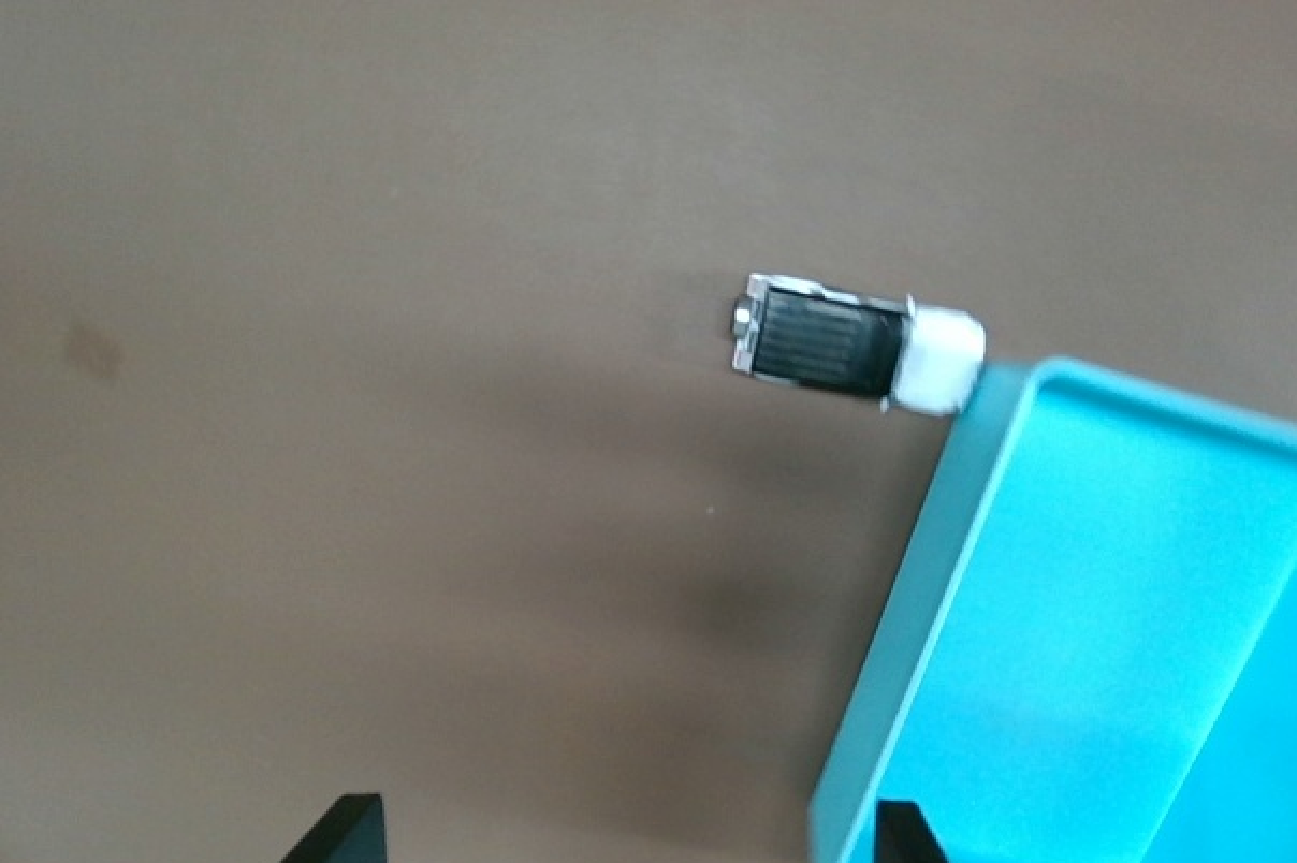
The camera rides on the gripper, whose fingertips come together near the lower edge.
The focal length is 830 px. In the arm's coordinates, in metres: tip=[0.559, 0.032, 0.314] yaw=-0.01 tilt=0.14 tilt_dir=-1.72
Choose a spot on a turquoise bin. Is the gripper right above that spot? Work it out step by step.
Turquoise bin: pixel (1113, 688)
Spot straight below the gripper: (678, 482)
Error right in the image ~ 0.260 m
Error up in the image ~ -0.127 m
Image right, in the arm's axes = (cos(yaw), sin(yaw)) = (cos(-0.01), sin(-0.01)) = (1.000, -0.010)
Image up, in the arm's axes = (-sin(yaw), cos(yaw)) = (0.010, 1.000)
Move = error right * image right + error up * image up = 0.260 * (1.000, -0.010) + (-0.127) * (0.010, 1.000) = (0.259, -0.130) m
Target = tip + move = (0.559, 0.032) + (0.259, -0.130) = (0.818, -0.098) m
Length of the move = sqrt(0.259**2 + (-0.130)**2) = 0.290 m
Lined up (within 0.02 m)? 0.290 >= 0.02, so no
